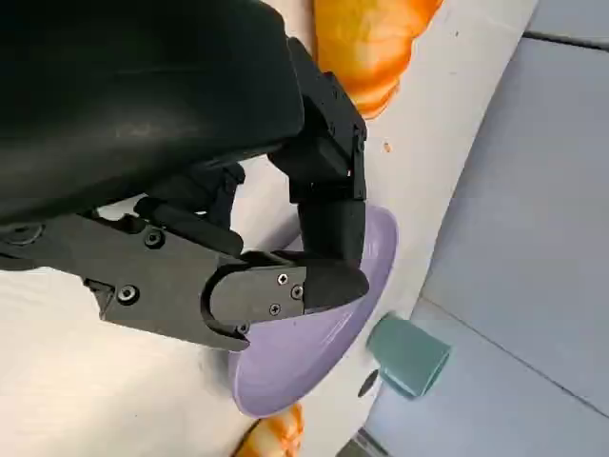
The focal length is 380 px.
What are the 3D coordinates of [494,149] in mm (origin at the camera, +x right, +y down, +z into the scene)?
(238, -104, 481)

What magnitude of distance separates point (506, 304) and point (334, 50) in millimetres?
466

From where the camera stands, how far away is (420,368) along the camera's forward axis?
18.32 inches

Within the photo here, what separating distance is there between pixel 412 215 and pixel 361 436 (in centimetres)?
61.2

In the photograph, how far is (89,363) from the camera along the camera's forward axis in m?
0.18

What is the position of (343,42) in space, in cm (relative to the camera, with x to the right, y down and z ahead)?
(1.7, -9.3, 18.5)

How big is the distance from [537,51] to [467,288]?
1.057 ft

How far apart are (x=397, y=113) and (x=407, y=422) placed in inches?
24.81

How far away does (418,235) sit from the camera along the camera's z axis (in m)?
0.48

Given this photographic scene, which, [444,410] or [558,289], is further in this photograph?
[444,410]

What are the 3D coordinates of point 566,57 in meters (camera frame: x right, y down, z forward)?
(0.283, -0.191, 0.407)

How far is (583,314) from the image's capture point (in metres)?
0.46

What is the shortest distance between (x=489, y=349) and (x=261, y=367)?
1.316 feet

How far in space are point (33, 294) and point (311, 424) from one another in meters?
0.44

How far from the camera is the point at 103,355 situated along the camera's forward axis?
18.1 cm

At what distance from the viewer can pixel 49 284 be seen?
0.480 feet

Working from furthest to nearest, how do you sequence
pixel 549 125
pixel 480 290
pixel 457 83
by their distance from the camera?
pixel 480 290 → pixel 549 125 → pixel 457 83

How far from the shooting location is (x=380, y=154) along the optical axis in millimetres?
299

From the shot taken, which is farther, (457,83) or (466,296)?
(466,296)

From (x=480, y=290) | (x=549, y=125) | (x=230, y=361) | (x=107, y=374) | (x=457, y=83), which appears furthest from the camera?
(x=480, y=290)

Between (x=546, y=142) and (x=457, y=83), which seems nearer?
(x=457, y=83)

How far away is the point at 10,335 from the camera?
0.14 meters

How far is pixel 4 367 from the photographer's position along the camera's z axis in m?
0.15
